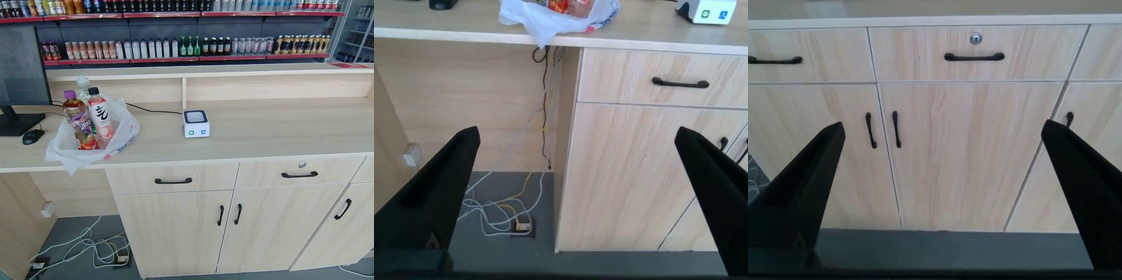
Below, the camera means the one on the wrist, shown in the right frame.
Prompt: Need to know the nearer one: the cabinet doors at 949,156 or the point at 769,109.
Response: the point at 769,109

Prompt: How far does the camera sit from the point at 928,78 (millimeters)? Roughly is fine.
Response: 593 mm

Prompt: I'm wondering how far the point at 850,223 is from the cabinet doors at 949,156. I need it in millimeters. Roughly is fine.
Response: 612 mm

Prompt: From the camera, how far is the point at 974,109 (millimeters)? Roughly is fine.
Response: 663 mm

